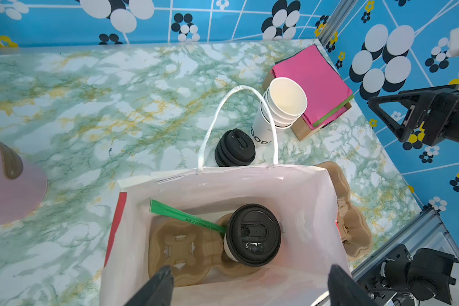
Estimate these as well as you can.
**Question:** Forward gap along the gripper's pointing direction between gripper tips and the green straw seen at <158, 208>? Use a full sentence.
**Answer:** Depth-wise, along the approach, the green straw seen at <158, 208> lies in front of the fingers by 4.9 inches.

**Question:** can u tell if the green straw seen at <158, 208> is left or right of gripper
Use a full sentence.
**Answer:** Horizontally, the green straw seen at <158, 208> is offset from the gripper to the left.

